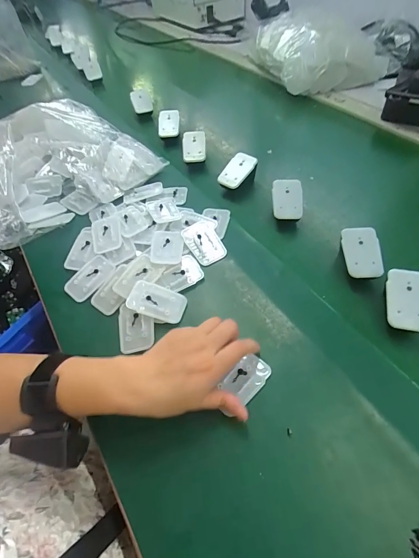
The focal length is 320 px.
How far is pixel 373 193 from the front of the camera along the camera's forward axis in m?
0.66

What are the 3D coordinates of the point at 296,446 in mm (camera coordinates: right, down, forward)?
(82, 159, 305)

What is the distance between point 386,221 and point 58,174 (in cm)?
63.9

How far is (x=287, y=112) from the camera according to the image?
0.71 metres

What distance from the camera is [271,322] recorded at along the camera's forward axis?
383 mm

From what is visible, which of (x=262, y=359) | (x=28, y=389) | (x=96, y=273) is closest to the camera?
(x=28, y=389)

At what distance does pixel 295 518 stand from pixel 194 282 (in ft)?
0.89

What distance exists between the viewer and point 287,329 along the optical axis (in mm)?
376

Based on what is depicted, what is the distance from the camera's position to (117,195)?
1.771 feet

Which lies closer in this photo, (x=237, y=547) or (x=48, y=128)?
(x=237, y=547)

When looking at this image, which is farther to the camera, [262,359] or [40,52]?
[40,52]

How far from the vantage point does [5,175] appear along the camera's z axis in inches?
20.61

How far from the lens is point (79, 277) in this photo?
44.3 cm

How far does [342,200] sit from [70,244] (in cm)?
55.5

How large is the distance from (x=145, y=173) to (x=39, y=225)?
19.1 cm

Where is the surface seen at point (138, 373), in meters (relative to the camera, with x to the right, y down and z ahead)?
(-0.065, 0.087, 0.297)

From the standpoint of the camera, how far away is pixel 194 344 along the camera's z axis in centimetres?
31.6

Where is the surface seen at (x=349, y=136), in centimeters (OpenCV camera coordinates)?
(28.6, -29.1, 65.8)

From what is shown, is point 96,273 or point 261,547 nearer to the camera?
point 261,547

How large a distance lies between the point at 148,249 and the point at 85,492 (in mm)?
297

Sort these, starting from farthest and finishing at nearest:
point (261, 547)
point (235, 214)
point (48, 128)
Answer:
point (48, 128), point (235, 214), point (261, 547)

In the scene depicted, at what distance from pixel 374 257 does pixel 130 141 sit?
1.400 feet

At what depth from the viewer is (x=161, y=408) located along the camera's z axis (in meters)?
0.29
